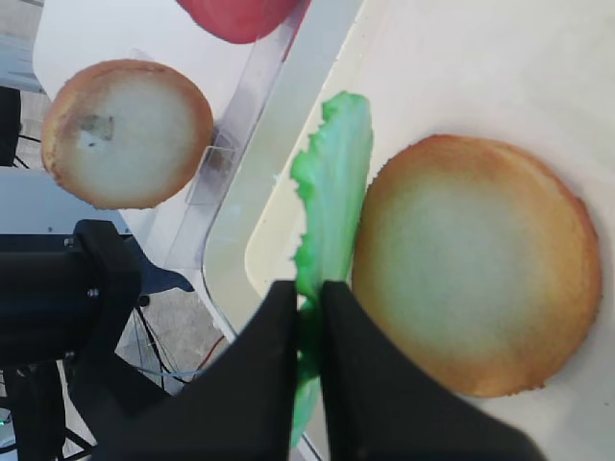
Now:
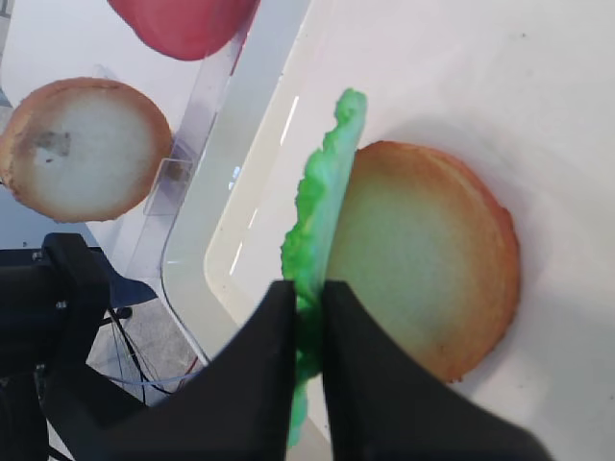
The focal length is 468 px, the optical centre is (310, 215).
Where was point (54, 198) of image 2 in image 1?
[95, 183]
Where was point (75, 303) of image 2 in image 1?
[106, 292]
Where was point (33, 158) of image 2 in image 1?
[76, 142]
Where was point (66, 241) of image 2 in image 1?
[98, 228]
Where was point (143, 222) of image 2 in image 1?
[184, 211]
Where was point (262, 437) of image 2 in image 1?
on the gripper
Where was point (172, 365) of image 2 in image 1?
[188, 354]
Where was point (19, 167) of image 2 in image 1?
[62, 150]
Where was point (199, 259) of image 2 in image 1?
[239, 252]
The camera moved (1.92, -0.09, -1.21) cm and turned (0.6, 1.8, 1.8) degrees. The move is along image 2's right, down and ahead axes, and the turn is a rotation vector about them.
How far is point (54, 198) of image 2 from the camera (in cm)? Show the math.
In image 1: (95, 183)
Lens distortion: small
Without the rotation = (95, 183) rotated by (-0.6, -1.8, -1.8) degrees = (76, 195)
Parallax in x = 76 - 54 = 22 px
Pixels from centre = 76 - 310 = -234 px
Depth = (focal length · move right - pixels from centre · move ahead) / parallax = (468 · 1.92 - (-234) · (-1.21)) / 22 = (898.56 - 283.14) / 22 = 615.42 / 22 = 28.0 cm
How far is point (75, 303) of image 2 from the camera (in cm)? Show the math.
In image 1: (106, 292)
Lens distortion: small
Without the rotation = (106, 292) rotated by (-0.6, -1.8, -1.8) degrees = (91, 305)
Parallax in x = 91 - 75 = 16 px
Pixels from centre = 91 - 310 = -219 px
Depth = (focal length · move right - pixels from centre · move ahead) / parallax = (468 · 1.92 - (-219) · (-1.21)) / 16 = (898.56 - 264.99) / 16 = 633.57 / 16 = 39.6 cm
